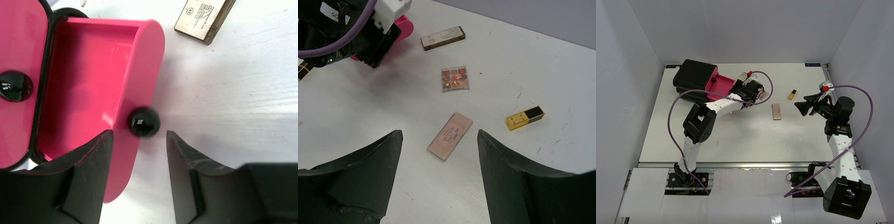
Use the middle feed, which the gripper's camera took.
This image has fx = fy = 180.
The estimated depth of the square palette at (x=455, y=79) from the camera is 46 cm.
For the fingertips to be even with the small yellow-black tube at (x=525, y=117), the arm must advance 15 cm.
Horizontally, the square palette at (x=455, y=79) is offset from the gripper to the right.
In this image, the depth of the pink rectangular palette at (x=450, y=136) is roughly 38 cm.
